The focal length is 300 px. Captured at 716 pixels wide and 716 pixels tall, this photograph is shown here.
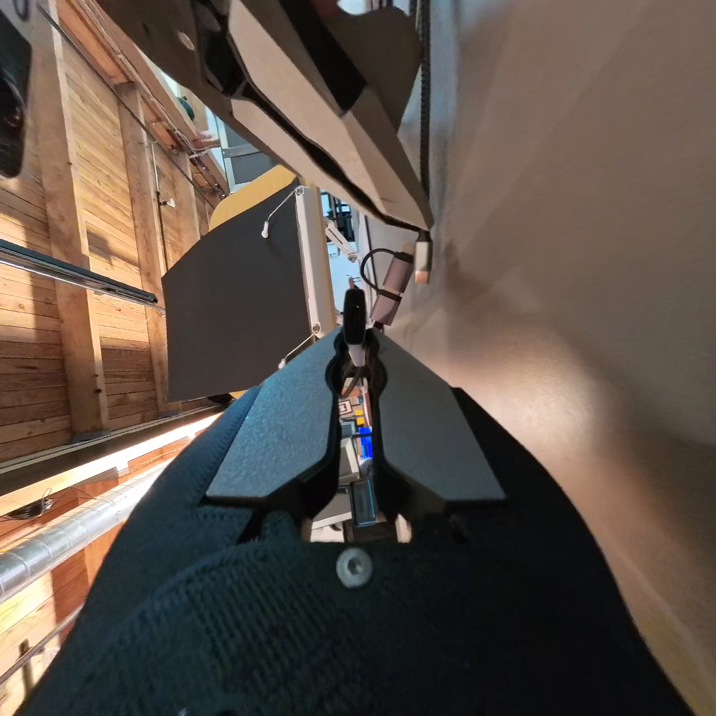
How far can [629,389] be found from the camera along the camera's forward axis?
6.2 centimetres

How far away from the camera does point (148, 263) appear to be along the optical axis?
4126 mm

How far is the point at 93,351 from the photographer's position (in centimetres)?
282.1

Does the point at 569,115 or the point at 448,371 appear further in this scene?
the point at 448,371

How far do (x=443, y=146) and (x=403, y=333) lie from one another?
0.174 m

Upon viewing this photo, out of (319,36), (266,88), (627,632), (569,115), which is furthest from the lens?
(266,88)

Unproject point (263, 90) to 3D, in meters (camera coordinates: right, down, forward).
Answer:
(-0.035, -0.099, 0.111)

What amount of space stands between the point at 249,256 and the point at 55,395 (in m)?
3.381

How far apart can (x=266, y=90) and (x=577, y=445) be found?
0.154 m

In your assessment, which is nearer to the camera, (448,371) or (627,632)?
(627,632)

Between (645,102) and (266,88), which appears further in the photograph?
(266,88)

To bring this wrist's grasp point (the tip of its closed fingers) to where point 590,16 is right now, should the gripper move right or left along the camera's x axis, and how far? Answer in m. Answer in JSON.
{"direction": "right", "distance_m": 0.046}

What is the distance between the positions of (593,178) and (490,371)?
0.241 feet

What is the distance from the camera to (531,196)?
0.272ft

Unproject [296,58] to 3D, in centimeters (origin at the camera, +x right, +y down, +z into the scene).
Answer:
(-1.8, -9.0, 9.0)

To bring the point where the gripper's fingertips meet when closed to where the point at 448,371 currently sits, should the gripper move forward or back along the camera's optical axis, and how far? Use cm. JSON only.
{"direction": "forward", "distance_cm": 2.1}

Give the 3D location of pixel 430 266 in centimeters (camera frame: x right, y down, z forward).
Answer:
(3.9, -4.9, 16.1)

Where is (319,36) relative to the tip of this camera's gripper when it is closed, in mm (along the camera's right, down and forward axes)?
(-11, -79, -65)

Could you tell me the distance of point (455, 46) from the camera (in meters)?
0.113

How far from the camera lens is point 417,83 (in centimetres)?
16.2

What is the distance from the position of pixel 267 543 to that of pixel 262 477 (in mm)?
17

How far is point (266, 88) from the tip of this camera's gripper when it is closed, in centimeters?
9.9

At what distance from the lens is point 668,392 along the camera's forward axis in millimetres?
54

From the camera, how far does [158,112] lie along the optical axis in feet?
14.778

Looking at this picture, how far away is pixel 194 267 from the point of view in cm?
58.0

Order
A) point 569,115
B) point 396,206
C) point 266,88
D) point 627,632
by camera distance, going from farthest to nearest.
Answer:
point 396,206, point 266,88, point 569,115, point 627,632

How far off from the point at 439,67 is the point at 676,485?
0.167 metres
